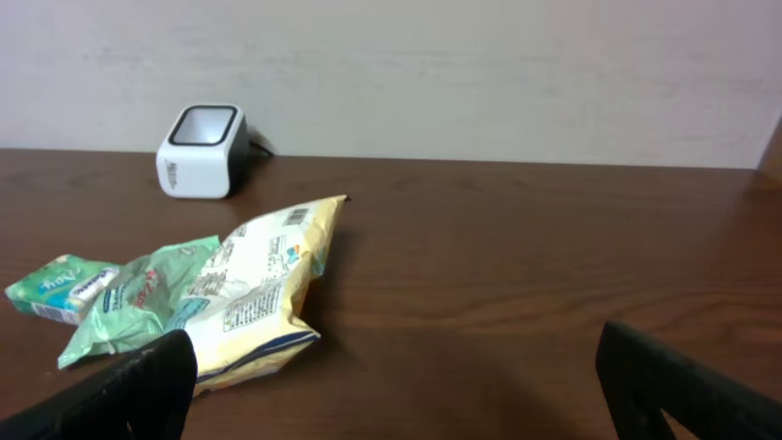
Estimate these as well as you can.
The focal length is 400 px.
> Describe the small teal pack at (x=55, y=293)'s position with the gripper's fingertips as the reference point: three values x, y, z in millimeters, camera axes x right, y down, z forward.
-259, 24, 212
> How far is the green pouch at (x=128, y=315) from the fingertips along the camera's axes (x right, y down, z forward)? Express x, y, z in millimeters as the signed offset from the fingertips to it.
-181, 34, 181
